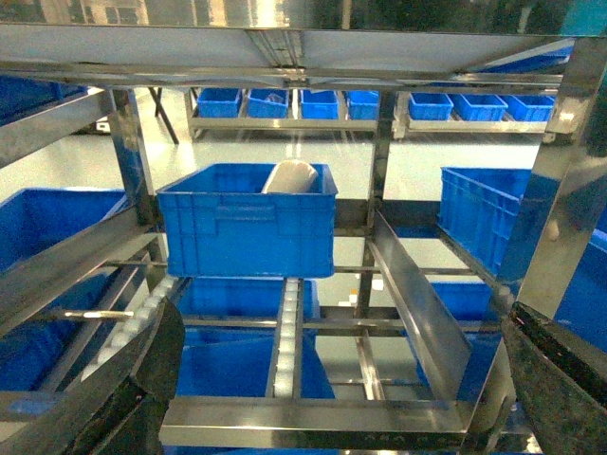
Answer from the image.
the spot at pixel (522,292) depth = 31 centimeters.
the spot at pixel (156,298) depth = 65 centimeters.
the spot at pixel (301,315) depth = 63 centimeters.
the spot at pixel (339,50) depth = 35 centimeters.
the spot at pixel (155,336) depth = 9 centimeters.
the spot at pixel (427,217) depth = 108 centimeters.
